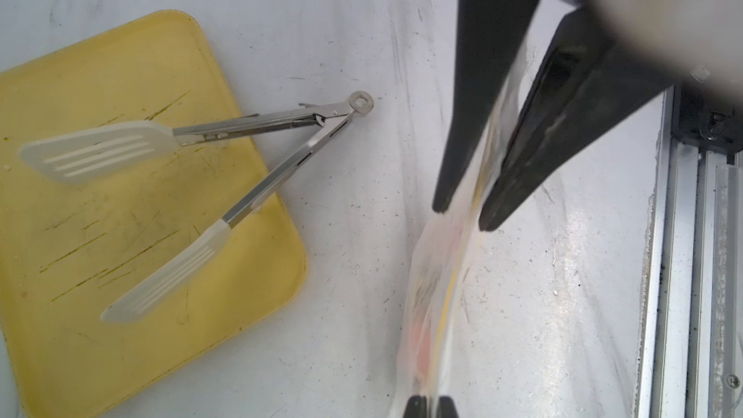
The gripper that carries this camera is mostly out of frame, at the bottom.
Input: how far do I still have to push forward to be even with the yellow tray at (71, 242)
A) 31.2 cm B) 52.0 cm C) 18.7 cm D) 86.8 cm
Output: C
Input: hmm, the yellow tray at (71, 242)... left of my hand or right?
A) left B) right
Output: A
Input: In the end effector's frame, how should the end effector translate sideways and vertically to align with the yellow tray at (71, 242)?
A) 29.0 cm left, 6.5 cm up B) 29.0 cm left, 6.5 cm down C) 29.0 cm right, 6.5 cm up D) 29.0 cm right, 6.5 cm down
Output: B
